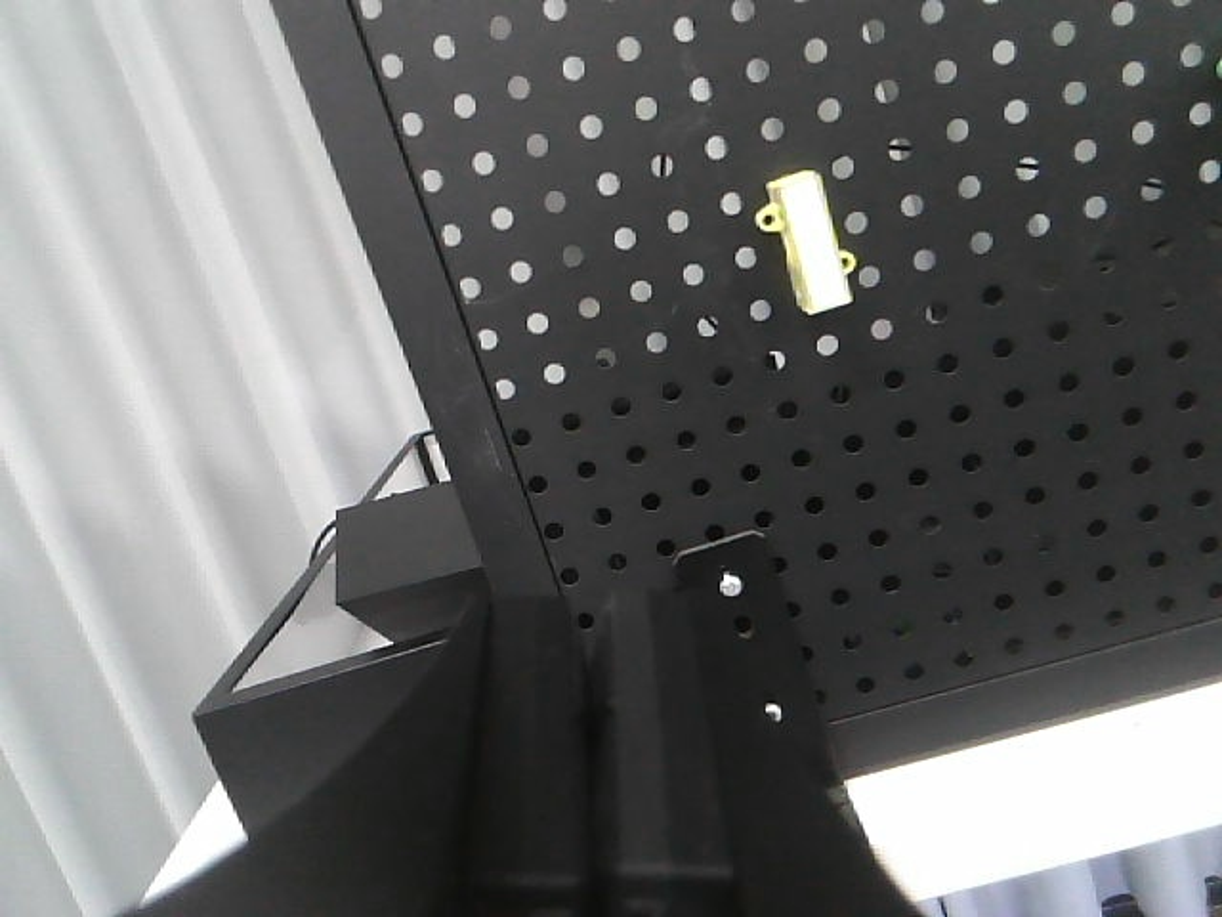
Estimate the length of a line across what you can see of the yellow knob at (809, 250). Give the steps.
Physical size ≈ 3.8 cm
Edge pixels: (779, 176), (832, 307)
Size in pixels = √((832 - 779)² + (307 - 176)²) = 141 px
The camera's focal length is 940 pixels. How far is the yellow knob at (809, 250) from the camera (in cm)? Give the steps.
Depth = focal length · physical size / size in pixels = 940 · 3.8 / 141 = 25.3 cm
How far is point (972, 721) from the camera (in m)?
0.305
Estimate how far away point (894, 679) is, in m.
0.302
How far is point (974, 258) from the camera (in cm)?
26.8
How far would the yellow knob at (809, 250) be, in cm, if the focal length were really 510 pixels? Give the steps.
Depth = focal length · physical size / size in pixels = 510 · 3.8 / 141 = 13.7 cm
